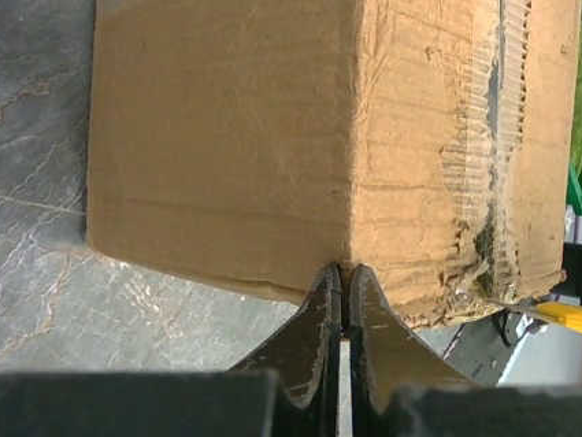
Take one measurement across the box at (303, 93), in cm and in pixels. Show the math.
True size ≈ 21.4 cm
Edges: (93, 84), (572, 105)
Size in the image = √((572 - 93)² + (105 - 84)²) = 479 px
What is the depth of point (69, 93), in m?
0.249
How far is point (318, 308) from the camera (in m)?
0.109
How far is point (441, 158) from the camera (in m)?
0.169
